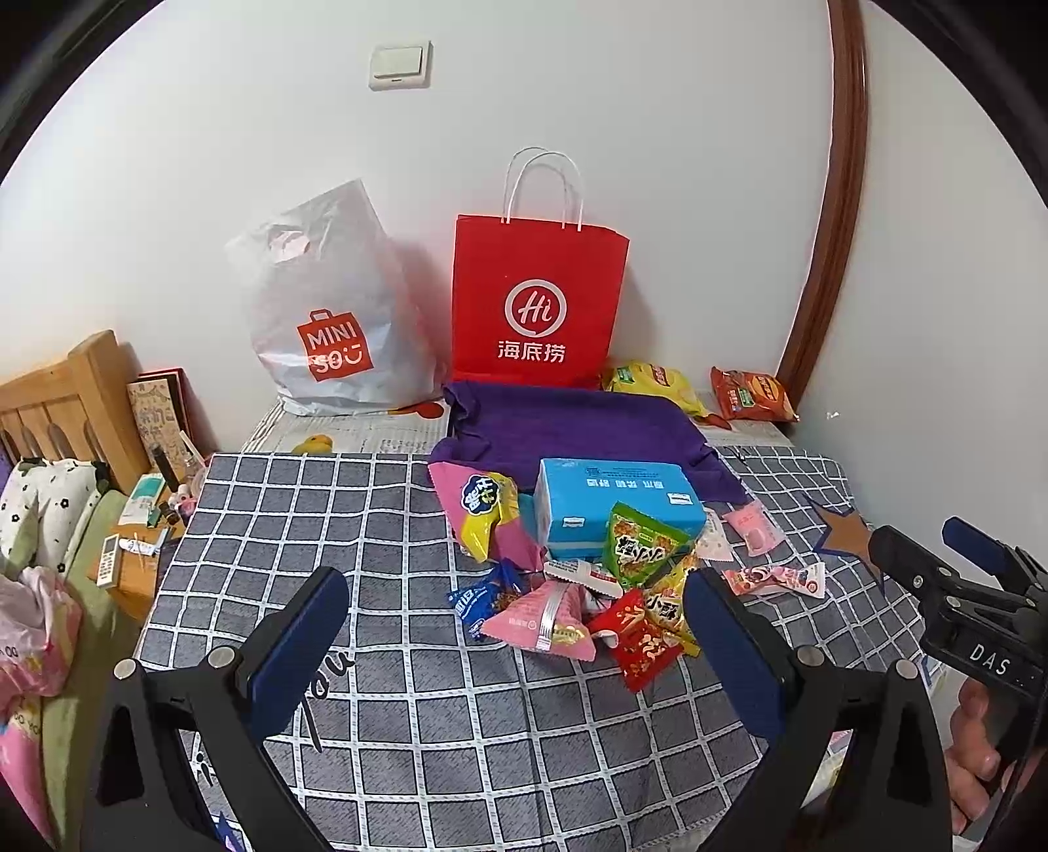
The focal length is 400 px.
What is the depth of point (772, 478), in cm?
50.4
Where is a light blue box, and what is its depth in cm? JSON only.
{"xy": [576, 492], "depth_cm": 35.8}
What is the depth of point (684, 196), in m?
0.514
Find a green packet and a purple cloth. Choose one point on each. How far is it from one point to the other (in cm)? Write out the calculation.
Green packet: at (642, 542), depth: about 30.8 cm
Purple cloth: at (500, 427), depth: about 54.2 cm
Gap in the image plane: about 16.4 cm
Depth gap = 54.2 - 30.8 = 23.4 cm
Distance = sqrt(gap in the image plane^2 + depth gap^2) = sqrt(16.4^2 + 23.4^2) = 28.6 cm
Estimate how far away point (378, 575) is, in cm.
32.6
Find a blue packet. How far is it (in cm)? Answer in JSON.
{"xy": [478, 601], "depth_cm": 29.7}
